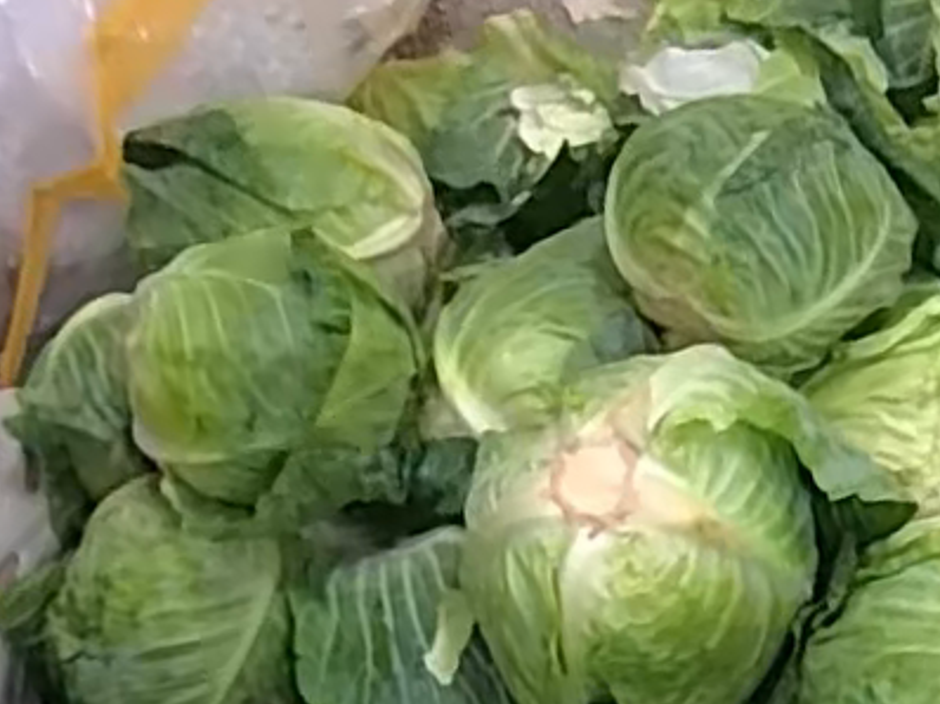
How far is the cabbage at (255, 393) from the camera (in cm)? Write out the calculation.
Edge pixels: (125, 375), (421, 375)
Actual size ~ 13.7 cm
Size in the image = 421 - 125 = 296 px
Focal length ~ 1400 px
Depth = focal length * actual size / size in the image = 1400 * 13.7 / 296 = 64.8 cm
